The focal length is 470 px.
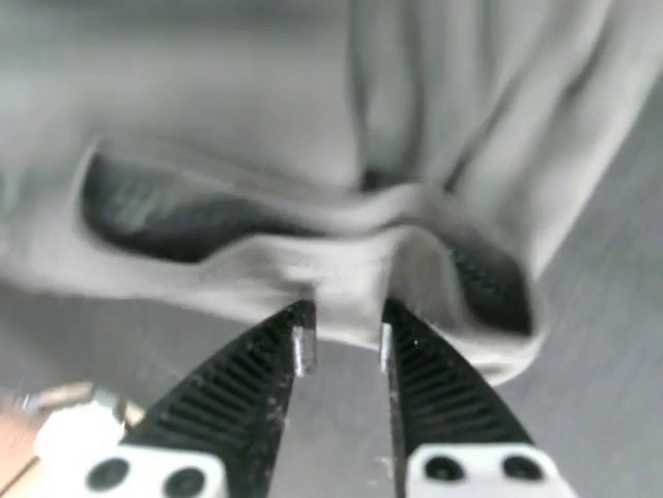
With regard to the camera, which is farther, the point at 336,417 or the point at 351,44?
the point at 336,417

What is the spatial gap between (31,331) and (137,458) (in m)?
0.18

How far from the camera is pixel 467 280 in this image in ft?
0.42

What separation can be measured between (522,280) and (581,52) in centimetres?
5.6

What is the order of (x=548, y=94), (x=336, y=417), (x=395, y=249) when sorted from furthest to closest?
(x=336, y=417) > (x=395, y=249) > (x=548, y=94)

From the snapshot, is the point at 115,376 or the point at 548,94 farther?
the point at 115,376

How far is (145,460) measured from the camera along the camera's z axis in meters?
0.08

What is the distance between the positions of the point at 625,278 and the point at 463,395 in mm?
60

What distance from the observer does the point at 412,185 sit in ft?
0.39

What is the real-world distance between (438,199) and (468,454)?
0.06 metres

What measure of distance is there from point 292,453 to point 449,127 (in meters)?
0.18

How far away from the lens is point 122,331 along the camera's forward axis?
0.20 m

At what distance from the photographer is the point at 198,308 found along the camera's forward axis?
16.8 cm

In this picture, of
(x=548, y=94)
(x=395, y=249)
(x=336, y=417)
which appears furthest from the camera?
(x=336, y=417)

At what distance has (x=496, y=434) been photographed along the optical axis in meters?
0.08

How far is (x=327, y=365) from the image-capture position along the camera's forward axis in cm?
17.6

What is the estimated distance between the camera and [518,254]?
119mm

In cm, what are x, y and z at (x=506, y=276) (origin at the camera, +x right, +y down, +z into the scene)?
(4.7, 0.9, 12.4)

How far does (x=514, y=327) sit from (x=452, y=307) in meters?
0.02

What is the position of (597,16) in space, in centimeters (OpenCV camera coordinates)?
(5.1, -4.2, 8.8)

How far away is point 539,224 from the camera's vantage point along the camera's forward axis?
0.11m

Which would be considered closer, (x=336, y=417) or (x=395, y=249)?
(x=395, y=249)

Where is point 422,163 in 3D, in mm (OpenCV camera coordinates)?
(24, -20, 117)
